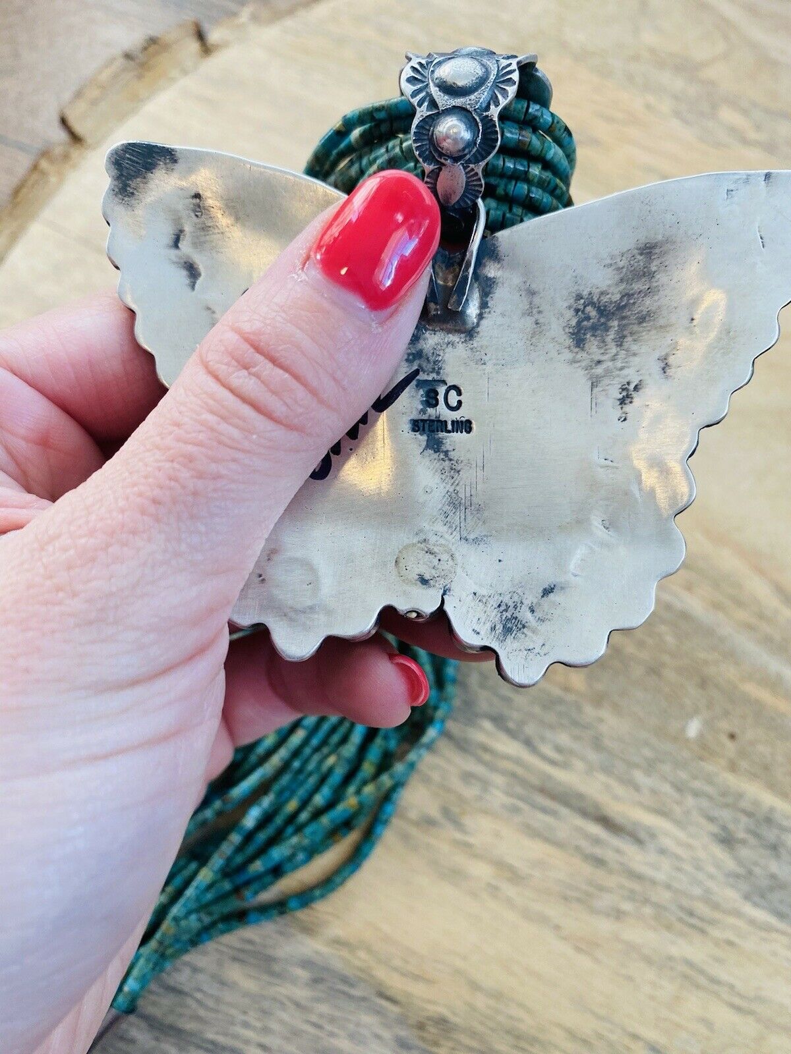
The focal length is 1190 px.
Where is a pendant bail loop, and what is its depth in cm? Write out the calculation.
Pixel: (459, 117)
Opposite edges: (446, 210), (469, 47)
Span in the image = sqrt((469 - 446)^2 + (210 - 47)^2) = 165 px
Actual span ≈ 2.2 cm
Distance = focal length * actual span / span in the image = 1190 * 2.2 / 165 = 15.9 cm
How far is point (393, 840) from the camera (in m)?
0.216
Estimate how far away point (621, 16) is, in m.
0.237
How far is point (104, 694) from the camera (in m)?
0.153
